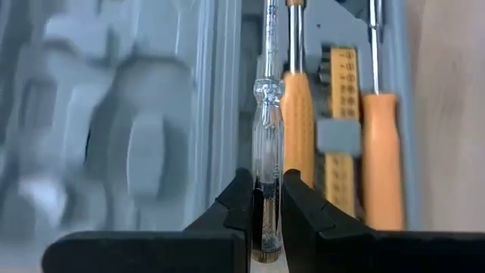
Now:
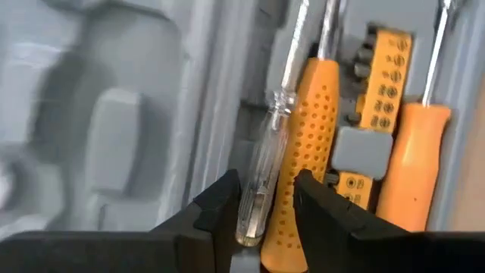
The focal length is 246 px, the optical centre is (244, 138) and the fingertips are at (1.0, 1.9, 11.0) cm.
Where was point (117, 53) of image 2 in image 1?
[143, 91]
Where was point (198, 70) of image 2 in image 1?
[205, 91]
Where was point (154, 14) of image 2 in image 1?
[167, 60]
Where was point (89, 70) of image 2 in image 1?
[122, 106]
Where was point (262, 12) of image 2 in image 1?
[245, 50]
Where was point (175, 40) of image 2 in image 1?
[184, 76]
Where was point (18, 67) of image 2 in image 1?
[74, 106]
